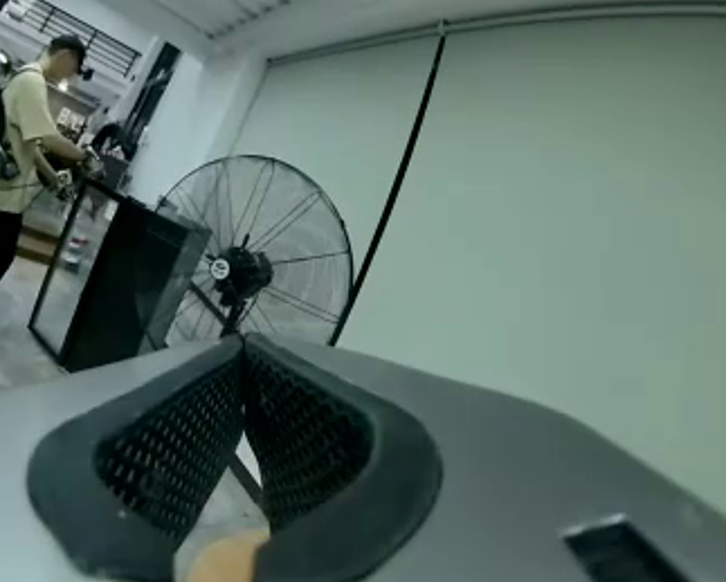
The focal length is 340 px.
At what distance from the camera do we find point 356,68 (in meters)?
1.902

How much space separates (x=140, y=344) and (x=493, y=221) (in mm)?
1689

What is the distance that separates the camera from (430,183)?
1557 millimetres

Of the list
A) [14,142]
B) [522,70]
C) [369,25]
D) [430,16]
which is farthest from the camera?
[369,25]

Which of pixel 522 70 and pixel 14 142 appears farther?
pixel 522 70

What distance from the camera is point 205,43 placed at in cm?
278.7

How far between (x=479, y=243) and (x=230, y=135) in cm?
223.9

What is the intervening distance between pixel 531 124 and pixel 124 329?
82.01 inches

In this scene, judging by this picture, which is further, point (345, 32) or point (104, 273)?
point (345, 32)

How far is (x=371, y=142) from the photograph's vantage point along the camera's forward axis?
177.1 cm

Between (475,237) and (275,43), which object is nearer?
(475,237)

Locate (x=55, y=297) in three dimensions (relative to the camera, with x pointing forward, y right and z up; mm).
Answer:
(1408, -1623, -165)

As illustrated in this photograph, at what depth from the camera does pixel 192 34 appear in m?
2.638

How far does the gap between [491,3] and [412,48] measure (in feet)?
1.703

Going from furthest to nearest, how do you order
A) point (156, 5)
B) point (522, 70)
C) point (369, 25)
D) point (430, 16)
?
point (156, 5)
point (369, 25)
point (430, 16)
point (522, 70)

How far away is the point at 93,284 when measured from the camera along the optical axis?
1.394m

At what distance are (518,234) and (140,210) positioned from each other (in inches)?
65.12

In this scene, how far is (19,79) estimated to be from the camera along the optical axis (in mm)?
700

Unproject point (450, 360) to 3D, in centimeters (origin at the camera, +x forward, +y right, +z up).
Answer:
(142.2, 33.9, -27.2)

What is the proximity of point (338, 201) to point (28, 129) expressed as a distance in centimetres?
158.4

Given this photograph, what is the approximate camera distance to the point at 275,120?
2.308 meters

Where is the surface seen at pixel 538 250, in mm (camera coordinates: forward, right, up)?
(1287, 651, 117)

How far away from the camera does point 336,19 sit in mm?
1747
